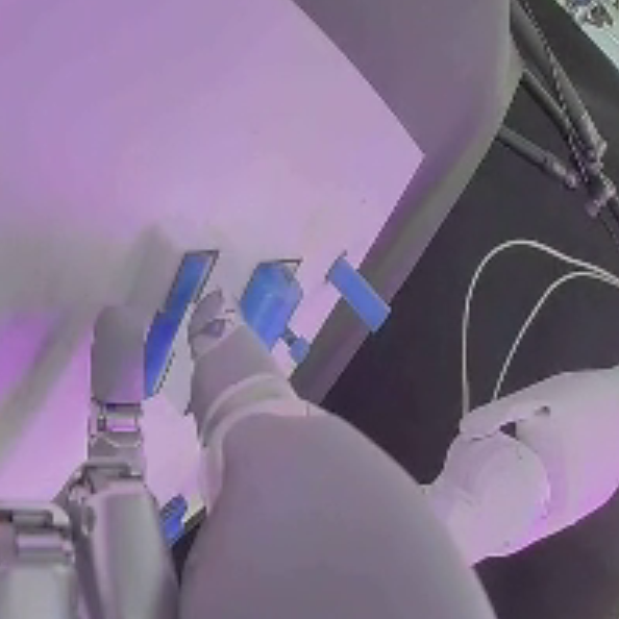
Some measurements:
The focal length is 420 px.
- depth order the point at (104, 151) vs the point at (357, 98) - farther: the point at (357, 98)
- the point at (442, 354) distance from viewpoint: 78cm
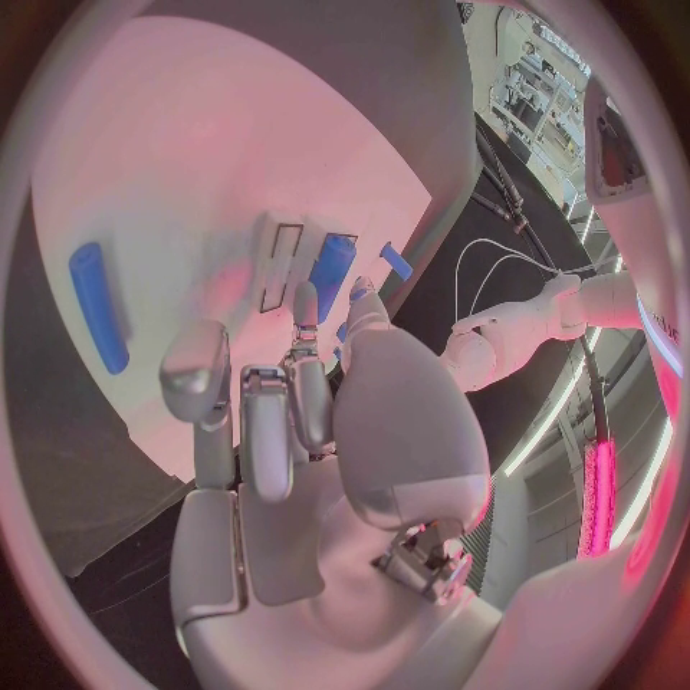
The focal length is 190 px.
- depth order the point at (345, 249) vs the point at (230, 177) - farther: the point at (345, 249)
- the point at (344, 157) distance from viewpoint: 11cm
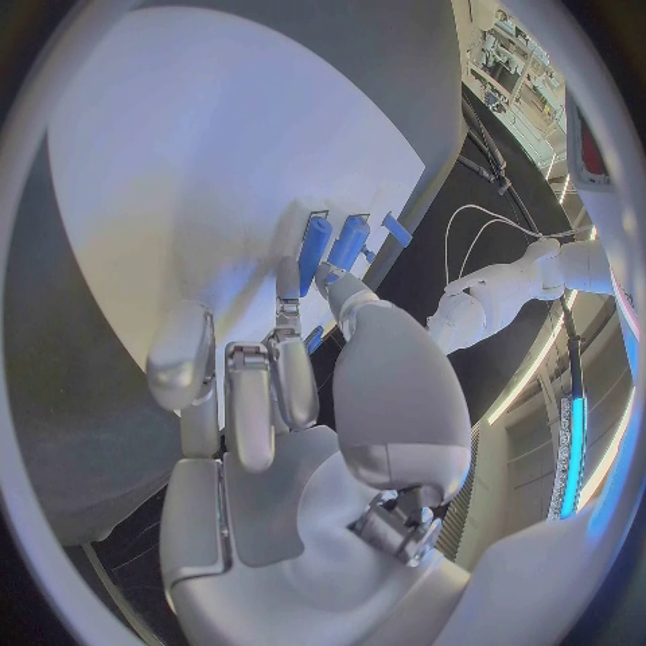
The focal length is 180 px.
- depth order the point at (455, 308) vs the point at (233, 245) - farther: the point at (455, 308)
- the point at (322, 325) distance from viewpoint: 37cm
